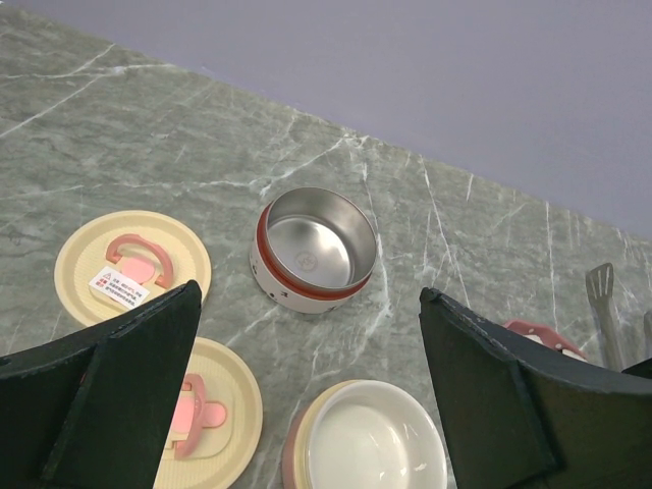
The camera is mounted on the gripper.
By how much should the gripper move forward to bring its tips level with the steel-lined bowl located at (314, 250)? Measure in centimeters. ~17.7 centimeters.
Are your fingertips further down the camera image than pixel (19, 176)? Yes.
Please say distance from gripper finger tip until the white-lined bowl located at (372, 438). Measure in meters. ~0.230 meters.
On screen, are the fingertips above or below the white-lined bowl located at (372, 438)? Above.
